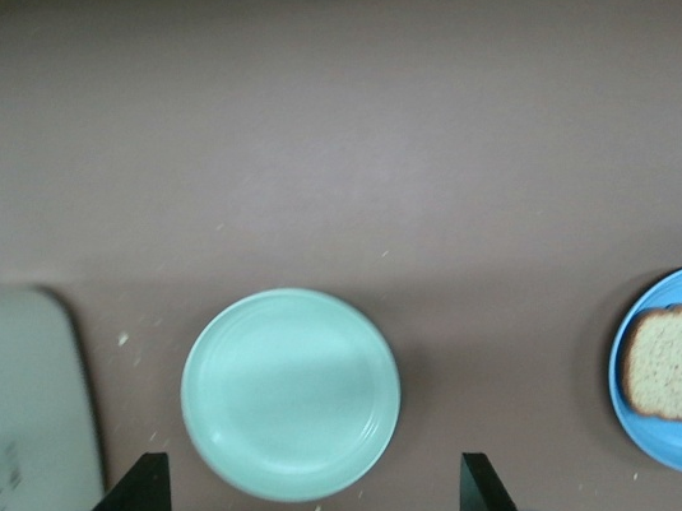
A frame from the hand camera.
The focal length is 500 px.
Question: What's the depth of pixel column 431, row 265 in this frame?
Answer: 462 millimetres.

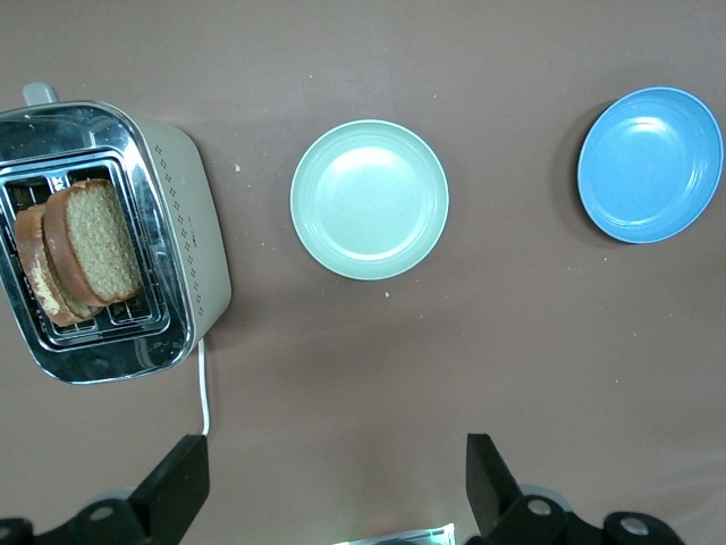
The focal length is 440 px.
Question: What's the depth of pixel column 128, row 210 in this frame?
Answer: 379 millimetres.

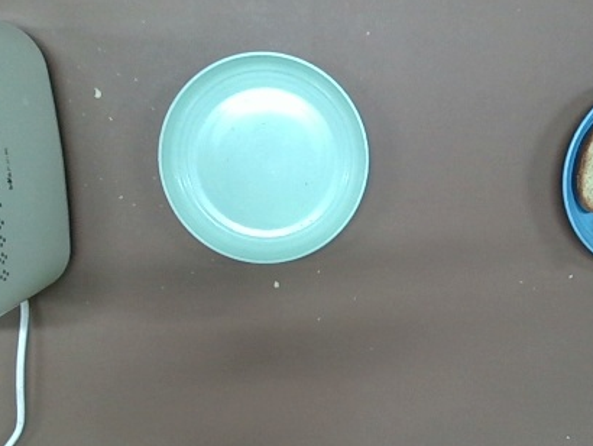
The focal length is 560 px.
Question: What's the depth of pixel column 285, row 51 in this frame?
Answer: 544 millimetres.

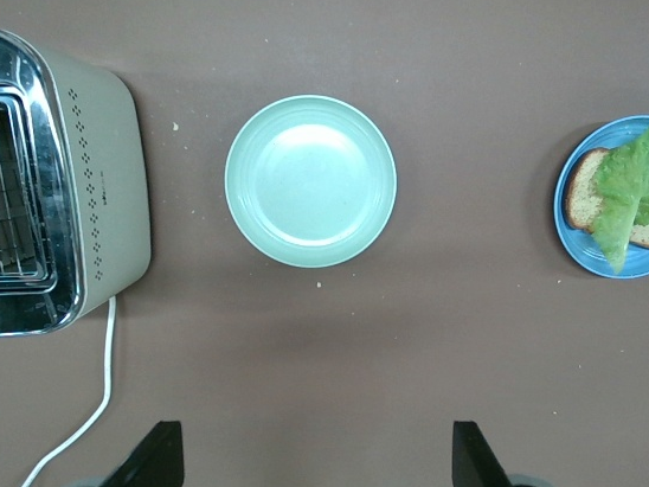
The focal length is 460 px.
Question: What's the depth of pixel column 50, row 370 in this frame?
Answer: 605 millimetres.

